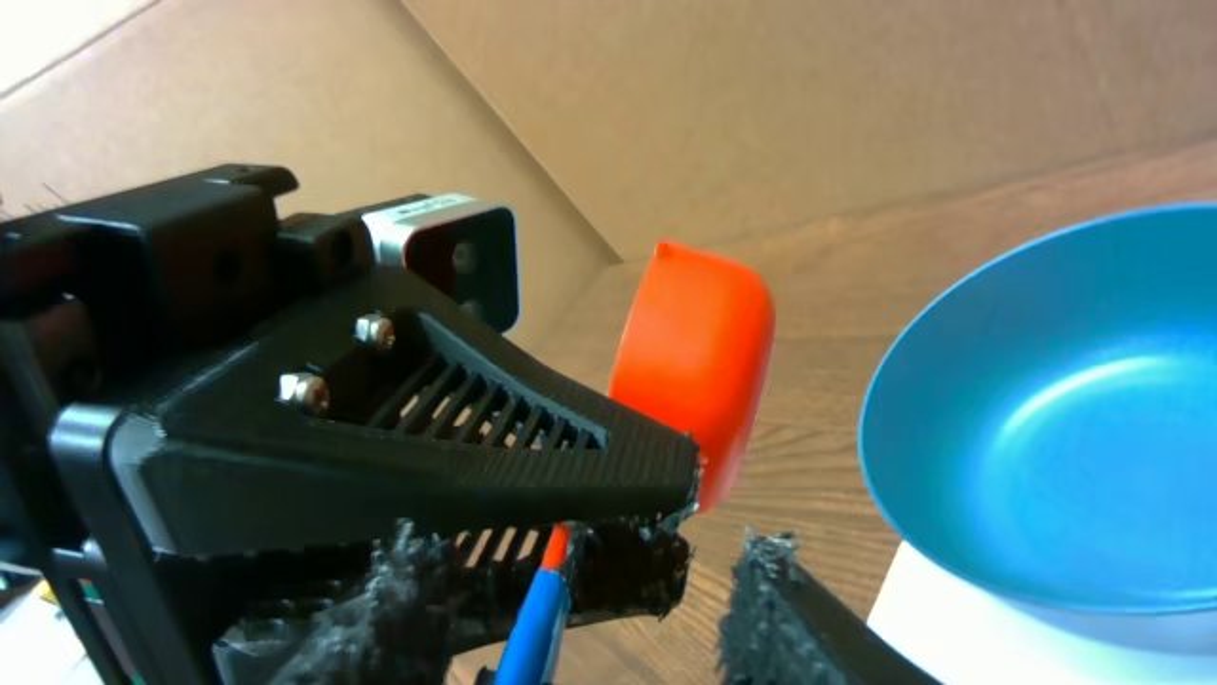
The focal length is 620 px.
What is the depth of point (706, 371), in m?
0.112
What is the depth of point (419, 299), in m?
0.121
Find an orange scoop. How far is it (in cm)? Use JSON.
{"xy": [691, 364], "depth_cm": 11.3}
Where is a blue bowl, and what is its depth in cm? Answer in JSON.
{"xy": [1037, 430], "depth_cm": 27.5}
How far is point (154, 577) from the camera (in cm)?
8.7
